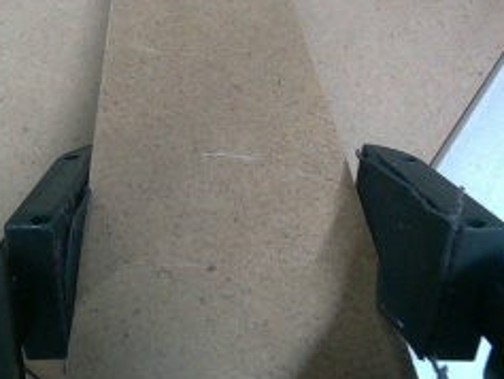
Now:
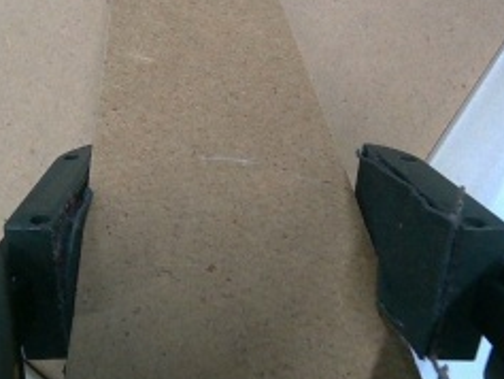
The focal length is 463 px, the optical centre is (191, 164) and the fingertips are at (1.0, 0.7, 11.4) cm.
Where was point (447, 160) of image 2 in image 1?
[466, 148]
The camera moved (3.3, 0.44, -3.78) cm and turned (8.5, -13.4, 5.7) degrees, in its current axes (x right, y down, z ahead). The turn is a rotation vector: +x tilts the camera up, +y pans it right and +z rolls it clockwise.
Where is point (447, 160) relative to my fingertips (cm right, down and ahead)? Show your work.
Same point in image 1: (466, 148)
Lens distortion: small
Corrected for the turn = (466, 148) rotated by (-8.5, 13.4, -5.7) degrees = (640, 182)
Disparity in x = 640 - 447 = 193 px
Pixels from centre = 640 - 191 = 449 px
Depth = (focal length * move right - pixels from centre * move ahead) / disparity = (463 * 3.3 - 449 * (-3.78)) / 193 = (1527.9 - (-1697.22)) / 193 = 3225.12 / 193 = 16.7 cm
Right of the camera = (x - centre x) * depth / focal length = (447 - 191) * 16.7 / 463 = 9.2 cm
Down from the camera = (y - centre y) * depth / focal length = (160 - 164) * 16.7 / 463 = -0.1 cm
Offset = (right, down, depth) - fingertips = (9.2, -0.1, 16.7) - (1.0, 0.7, 11.4) = (8.2, -0.8, 5.3) cm
Is that point where the fingertips would close? no
